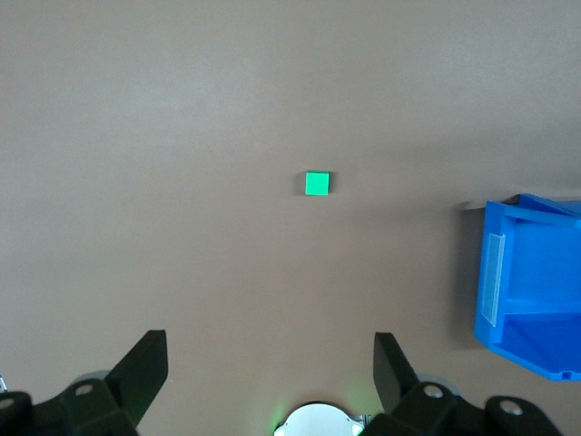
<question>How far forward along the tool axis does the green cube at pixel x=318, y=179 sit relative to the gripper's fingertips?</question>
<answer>roughly 43.0 centimeters</answer>
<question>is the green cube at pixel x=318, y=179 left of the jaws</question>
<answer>nope</answer>
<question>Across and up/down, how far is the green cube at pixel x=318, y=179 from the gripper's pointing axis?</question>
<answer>right: 5.1 centimeters and up: 9.5 centimeters</answer>
